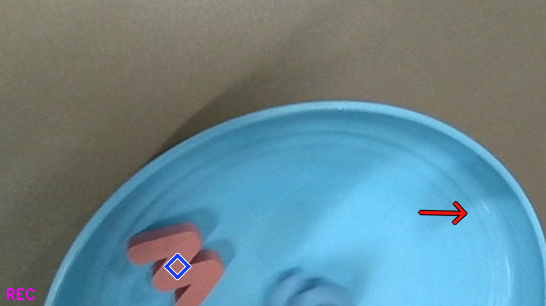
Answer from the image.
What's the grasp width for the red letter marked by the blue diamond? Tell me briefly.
The red letter marked by the blue diamond: about 3.2 centimeters.
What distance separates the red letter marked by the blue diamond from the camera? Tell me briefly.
About 18.4 centimeters from the camera.
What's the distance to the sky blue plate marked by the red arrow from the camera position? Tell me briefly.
Roughly 20.6 centimeters.
